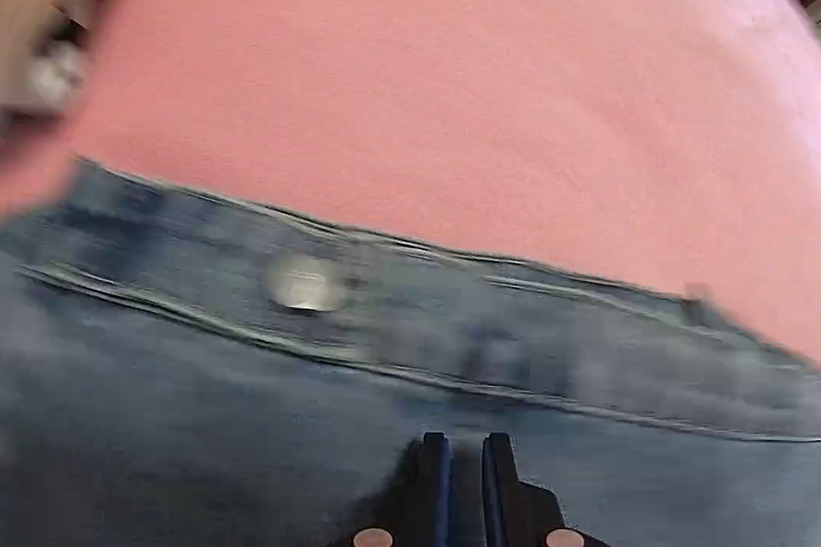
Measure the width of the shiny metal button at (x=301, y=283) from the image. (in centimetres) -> 1.8 cm
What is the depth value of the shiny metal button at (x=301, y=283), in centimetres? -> The camera is 10.4 cm from the shiny metal button at (x=301, y=283).
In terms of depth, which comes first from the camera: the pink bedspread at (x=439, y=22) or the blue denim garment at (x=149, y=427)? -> The blue denim garment.
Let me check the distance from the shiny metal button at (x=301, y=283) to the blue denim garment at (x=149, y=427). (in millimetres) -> It comes to 47 mm.
